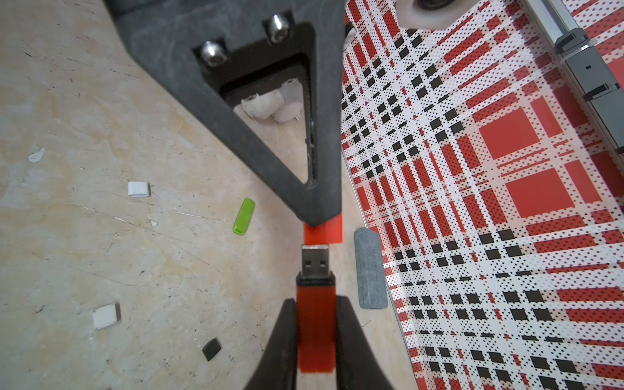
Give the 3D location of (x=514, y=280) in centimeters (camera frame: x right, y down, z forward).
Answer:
(39.0, 16.0, 42.3)

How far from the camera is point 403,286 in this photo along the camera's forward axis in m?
0.583

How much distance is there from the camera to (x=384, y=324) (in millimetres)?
497

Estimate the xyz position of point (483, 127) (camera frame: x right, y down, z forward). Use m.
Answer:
(0.347, -0.124, 0.445)

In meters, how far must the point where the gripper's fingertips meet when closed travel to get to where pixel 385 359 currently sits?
0.487

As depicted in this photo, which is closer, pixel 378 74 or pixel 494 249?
pixel 494 249

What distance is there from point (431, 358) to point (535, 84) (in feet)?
1.924

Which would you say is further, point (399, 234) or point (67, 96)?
point (399, 234)

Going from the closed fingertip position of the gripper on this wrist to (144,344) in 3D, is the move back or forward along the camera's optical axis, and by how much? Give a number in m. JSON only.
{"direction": "forward", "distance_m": 0.132}

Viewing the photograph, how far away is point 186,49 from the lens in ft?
0.198

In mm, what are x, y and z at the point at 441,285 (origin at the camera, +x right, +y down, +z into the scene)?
(302, 208, 518)

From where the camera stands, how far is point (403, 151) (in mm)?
565

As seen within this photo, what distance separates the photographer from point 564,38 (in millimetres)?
326

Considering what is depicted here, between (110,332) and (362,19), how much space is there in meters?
0.783

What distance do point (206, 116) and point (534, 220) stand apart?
1.821 ft

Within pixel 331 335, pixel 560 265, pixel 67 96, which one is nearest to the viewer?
pixel 331 335

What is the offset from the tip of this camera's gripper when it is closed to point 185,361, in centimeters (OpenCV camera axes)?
(-14.5, 12.7, 15.0)

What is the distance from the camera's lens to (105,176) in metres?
0.252

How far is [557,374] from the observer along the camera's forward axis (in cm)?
38.6

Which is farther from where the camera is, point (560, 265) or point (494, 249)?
point (494, 249)

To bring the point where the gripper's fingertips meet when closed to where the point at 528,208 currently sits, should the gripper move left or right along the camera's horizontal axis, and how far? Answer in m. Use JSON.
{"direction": "right", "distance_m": 0.399}

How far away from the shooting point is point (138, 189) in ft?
0.867

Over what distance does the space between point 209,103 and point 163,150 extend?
0.989 feet

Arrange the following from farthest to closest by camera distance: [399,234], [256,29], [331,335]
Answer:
1. [399,234]
2. [331,335]
3. [256,29]

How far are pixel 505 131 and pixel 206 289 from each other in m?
0.574

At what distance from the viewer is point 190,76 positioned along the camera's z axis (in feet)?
0.205

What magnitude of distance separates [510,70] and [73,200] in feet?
2.250
